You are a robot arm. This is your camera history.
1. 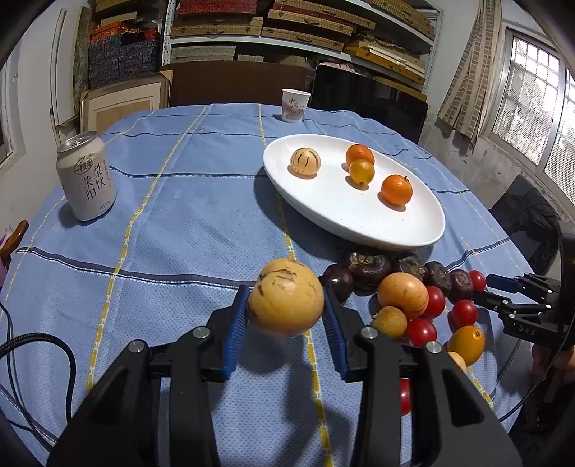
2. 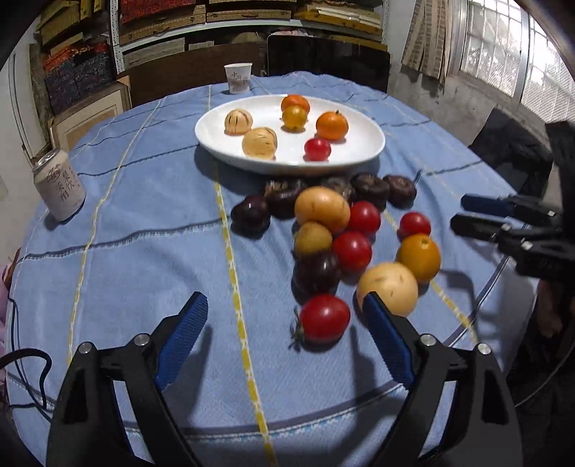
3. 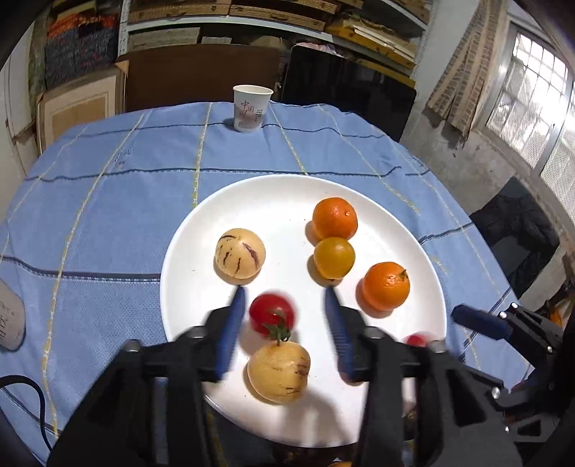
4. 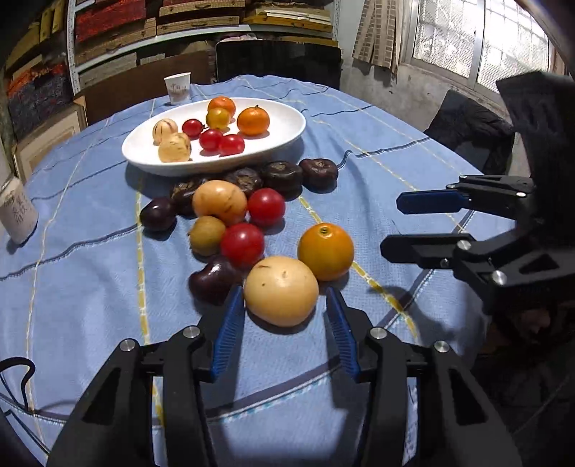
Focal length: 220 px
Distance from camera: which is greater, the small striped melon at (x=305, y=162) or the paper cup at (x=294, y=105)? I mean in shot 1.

paper cup

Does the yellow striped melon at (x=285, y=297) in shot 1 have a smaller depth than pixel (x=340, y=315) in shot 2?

yes

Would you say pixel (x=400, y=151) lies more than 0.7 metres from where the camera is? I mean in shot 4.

no

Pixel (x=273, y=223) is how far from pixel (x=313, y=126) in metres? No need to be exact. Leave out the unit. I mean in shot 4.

0.23

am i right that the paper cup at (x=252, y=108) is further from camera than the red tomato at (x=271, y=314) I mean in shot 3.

yes

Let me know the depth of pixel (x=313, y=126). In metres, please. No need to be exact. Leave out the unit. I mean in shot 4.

0.33

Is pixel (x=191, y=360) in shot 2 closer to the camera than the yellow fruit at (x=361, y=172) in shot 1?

yes

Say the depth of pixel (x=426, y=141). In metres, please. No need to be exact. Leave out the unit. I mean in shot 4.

0.35

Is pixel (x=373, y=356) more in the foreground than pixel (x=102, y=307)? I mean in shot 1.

yes

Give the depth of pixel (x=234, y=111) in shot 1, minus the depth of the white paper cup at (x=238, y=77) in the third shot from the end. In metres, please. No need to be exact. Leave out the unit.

0.08

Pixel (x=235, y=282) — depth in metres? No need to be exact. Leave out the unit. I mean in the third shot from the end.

0.16

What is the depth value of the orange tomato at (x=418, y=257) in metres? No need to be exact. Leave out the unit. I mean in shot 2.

0.13

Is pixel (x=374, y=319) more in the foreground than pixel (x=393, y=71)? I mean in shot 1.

yes

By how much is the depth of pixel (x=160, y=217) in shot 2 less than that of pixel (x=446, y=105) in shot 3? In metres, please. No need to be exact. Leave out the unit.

0.77

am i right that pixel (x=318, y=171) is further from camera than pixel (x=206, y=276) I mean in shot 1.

yes

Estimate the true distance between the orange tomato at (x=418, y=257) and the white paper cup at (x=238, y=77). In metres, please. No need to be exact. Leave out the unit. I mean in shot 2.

0.56

